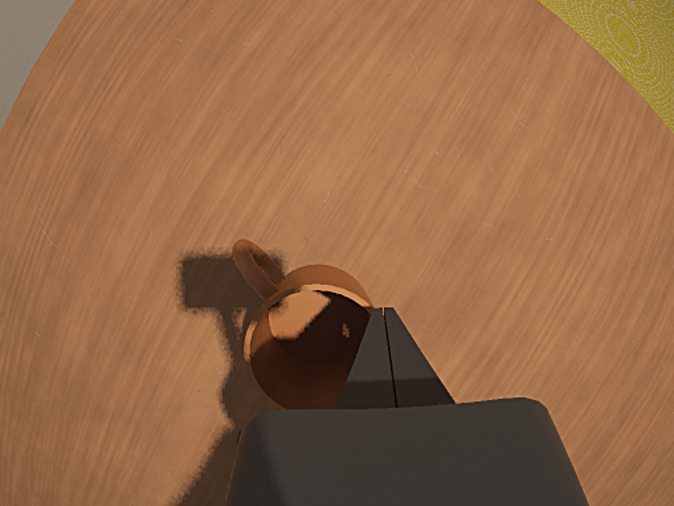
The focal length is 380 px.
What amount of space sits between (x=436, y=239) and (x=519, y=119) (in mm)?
121

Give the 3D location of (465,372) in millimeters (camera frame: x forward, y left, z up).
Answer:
(283, -103, -97)

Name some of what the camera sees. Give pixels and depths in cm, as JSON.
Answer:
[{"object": "mug", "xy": [301, 330], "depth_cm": 27.0}]

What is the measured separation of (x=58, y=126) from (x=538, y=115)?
1.321 ft

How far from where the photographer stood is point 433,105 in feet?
0.86

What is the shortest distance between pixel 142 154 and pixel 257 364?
0.18 metres

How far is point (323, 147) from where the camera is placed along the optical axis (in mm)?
263

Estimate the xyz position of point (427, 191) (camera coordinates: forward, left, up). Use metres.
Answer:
(0.269, -0.065, 0.045)

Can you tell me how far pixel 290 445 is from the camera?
8.8cm

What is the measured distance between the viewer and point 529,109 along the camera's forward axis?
0.27 m

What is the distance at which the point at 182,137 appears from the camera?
0.846 feet

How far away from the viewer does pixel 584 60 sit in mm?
263

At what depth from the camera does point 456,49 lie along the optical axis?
0.26 metres

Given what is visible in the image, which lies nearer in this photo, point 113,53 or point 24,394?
point 113,53

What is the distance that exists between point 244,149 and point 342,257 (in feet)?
0.35

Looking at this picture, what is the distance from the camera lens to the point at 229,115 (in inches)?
10.16
